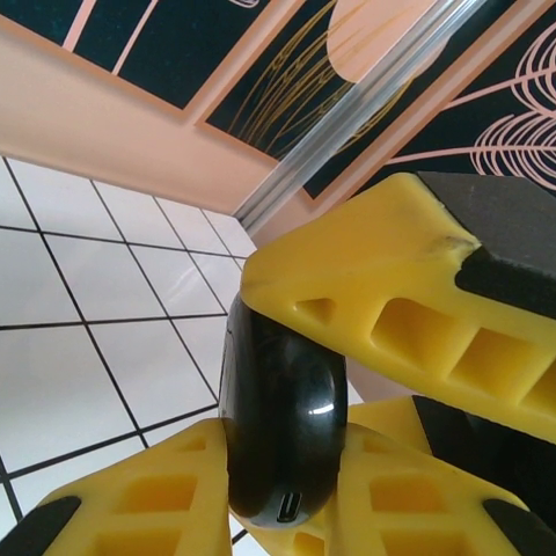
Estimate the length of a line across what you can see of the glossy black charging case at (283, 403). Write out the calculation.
Actual size ≈ 3.5 cm
Edge pixels: (275, 527), (288, 327)
Size in the image = √((288 − 275)² + (527 − 327)²) = 200 px
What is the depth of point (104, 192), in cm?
52.8
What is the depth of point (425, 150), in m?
0.705
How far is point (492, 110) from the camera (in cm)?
65.9
